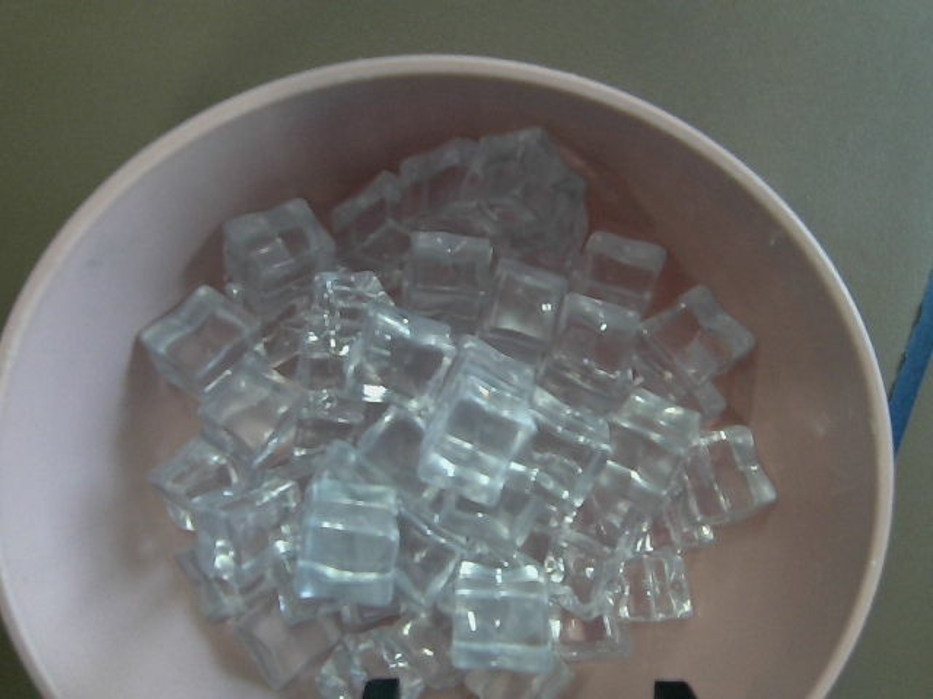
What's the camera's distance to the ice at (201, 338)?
It's about 0.185 m away.

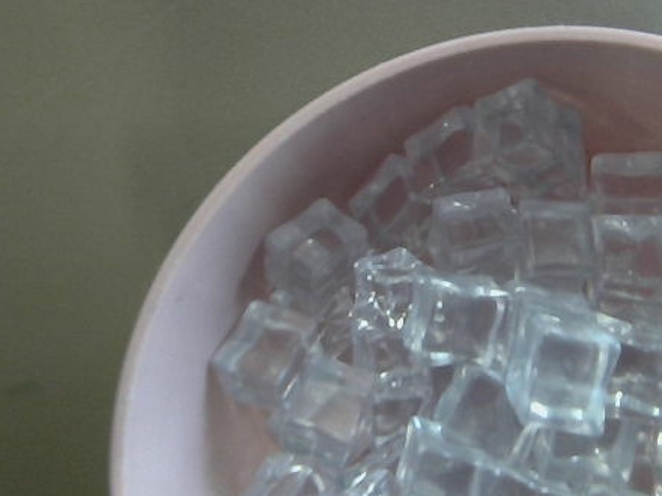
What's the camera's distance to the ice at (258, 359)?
It's about 0.200 m away.

